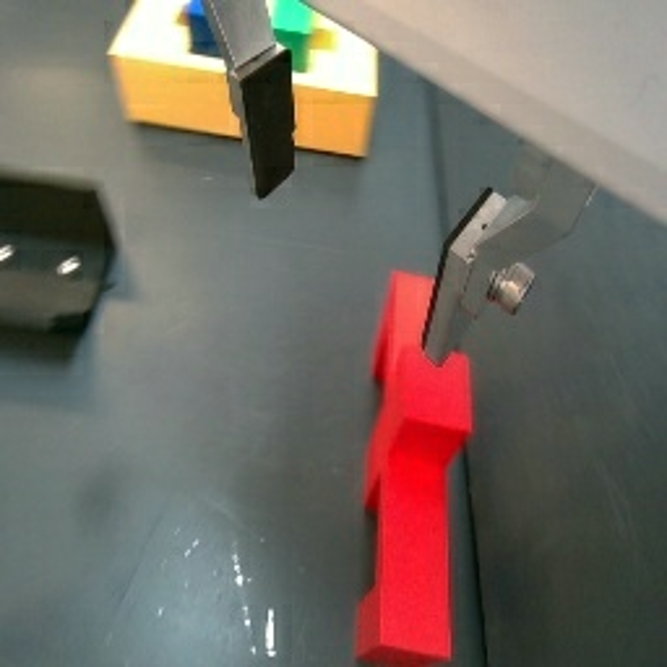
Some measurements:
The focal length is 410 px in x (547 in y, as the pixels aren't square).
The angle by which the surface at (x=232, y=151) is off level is 0°.
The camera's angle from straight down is 35°.
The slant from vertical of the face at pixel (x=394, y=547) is 89°.
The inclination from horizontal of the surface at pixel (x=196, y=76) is 90°.
